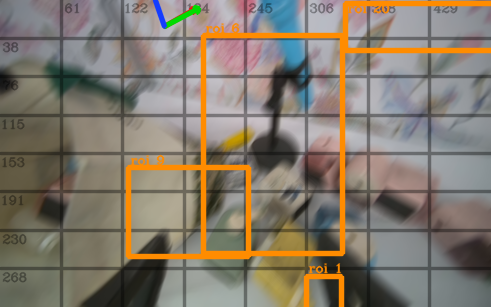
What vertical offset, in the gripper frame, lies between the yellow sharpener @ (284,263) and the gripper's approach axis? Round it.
down by 13 cm

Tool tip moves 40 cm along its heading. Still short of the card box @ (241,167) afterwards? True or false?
false

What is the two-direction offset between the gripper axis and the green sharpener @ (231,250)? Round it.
left by 1 cm, then down by 12 cm

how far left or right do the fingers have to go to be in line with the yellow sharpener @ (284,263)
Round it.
right by 6 cm

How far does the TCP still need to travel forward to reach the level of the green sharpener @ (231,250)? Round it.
8 cm

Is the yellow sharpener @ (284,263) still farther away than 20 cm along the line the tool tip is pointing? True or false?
false

